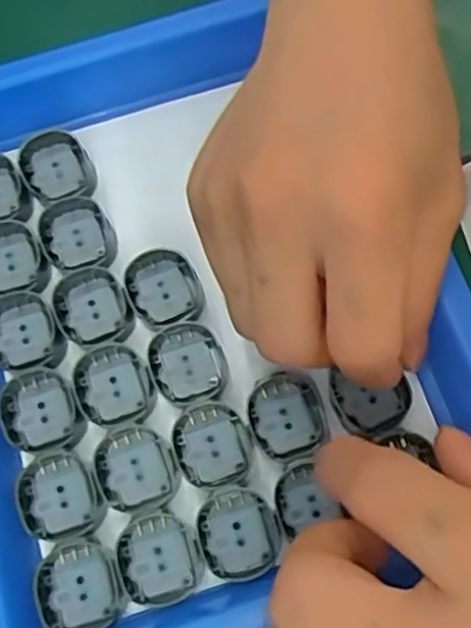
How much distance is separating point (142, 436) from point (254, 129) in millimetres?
107

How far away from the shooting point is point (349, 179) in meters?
0.18

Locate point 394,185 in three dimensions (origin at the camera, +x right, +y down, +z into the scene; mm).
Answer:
(41, -33, 179)

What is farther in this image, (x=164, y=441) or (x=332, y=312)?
(x=164, y=441)

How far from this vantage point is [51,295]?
0.26 metres

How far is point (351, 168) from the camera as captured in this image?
180mm

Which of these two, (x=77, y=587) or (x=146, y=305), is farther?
(x=146, y=305)

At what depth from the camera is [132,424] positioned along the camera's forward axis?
9.45 inches

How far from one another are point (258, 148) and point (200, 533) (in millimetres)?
121

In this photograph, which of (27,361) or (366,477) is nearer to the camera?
(366,477)

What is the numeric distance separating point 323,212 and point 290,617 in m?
0.10

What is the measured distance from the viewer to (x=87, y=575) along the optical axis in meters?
0.23

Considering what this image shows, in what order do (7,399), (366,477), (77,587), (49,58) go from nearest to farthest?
(366,477), (77,587), (7,399), (49,58)

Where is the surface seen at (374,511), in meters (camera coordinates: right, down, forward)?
(0.032, 0.046, 0.163)

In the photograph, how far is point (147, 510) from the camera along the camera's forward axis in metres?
0.23

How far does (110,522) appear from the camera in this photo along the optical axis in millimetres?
230

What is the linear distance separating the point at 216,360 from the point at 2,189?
108 mm

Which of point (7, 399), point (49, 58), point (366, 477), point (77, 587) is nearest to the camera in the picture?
point (366, 477)

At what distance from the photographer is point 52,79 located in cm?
27.4

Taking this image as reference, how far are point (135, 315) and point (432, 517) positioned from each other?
134mm

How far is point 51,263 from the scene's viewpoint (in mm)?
263

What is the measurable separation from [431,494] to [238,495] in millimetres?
82

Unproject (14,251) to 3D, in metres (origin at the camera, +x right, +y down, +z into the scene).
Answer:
(-0.081, -0.023, 0.266)
